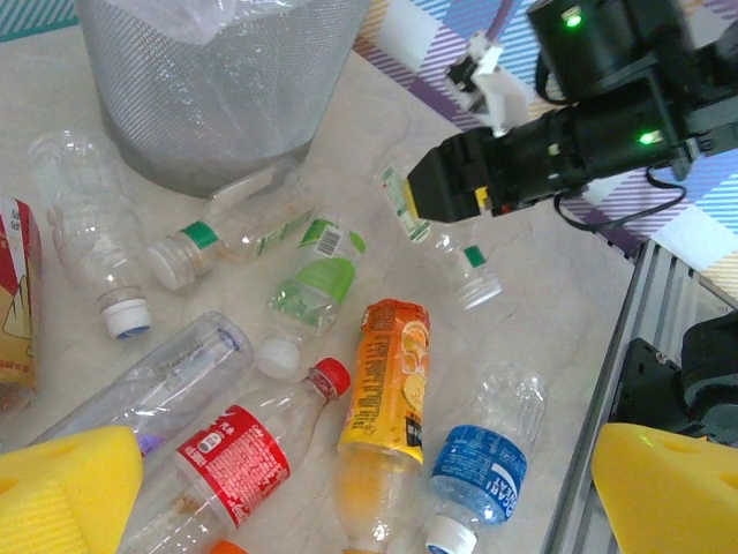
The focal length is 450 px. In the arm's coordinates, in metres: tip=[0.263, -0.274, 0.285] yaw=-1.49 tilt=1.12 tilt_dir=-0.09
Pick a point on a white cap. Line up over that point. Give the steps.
White cap: at (127, 317)
Going straight down, the gripper lands: below the image
Offset right in the image ≈ -0.102 m
Offset up in the image ≈ 0.147 m
Image right, in the arm's axes = (cos(yaw), sin(yaw)) = (cos(-1.49), sin(-1.49)) = (0.081, -0.997)
Image up, in the arm's axes = (-sin(yaw), cos(yaw)) = (0.997, 0.081)
Move = offset right × image right + offset up × image up = -0.102 × (0.081, -0.997) + 0.147 × (0.997, 0.081) = (0.138, 0.114) m
New position = tip + move = (0.263, -0.274) + (0.138, 0.114) = (0.401, -0.160) m
Distance to move = √(0.138² + 0.114²) = 0.179 m
Lined up before the move (within 0.02 m)? 0.179 ≥ 0.02, so no
